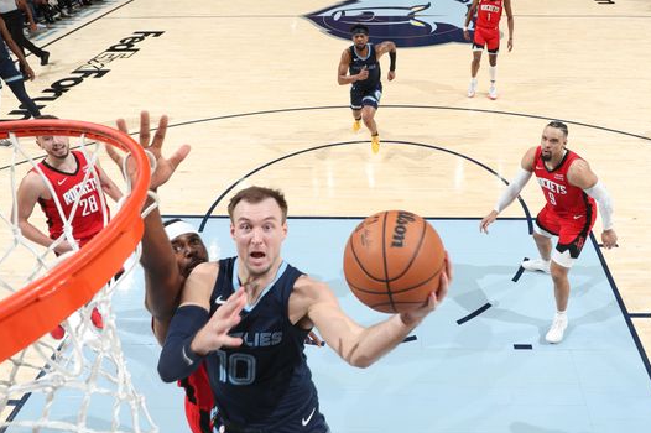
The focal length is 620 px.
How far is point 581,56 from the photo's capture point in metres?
10.7

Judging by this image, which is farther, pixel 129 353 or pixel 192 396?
pixel 129 353

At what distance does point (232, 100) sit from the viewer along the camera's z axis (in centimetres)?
937

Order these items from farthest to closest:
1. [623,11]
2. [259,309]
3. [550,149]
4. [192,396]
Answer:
[623,11]
[550,149]
[192,396]
[259,309]

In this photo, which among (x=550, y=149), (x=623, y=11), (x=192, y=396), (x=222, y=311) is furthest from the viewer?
(x=623, y=11)

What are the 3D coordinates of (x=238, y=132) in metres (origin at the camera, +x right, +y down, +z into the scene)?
(-1.12, -1.09, 8.25)

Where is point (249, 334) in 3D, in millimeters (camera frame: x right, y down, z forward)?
(-290, 455, 2415)

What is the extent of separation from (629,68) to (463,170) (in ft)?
16.1

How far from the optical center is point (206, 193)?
268 inches

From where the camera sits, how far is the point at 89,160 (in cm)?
371

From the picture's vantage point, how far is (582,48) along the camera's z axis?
437 inches

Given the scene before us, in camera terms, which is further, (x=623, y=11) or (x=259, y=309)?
(x=623, y=11)

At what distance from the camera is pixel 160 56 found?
1151cm

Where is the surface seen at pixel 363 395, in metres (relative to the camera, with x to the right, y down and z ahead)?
(0.26, 1.21, 4.18)

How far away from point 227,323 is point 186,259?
1.38 meters

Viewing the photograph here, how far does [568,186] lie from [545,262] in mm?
1171

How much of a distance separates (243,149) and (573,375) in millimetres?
4909

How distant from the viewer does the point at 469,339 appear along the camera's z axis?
15.1 ft

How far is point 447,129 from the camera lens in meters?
8.14

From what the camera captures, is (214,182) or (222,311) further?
(214,182)

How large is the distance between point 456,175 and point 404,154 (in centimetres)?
80

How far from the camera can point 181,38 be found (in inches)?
493

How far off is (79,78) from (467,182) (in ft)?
22.8
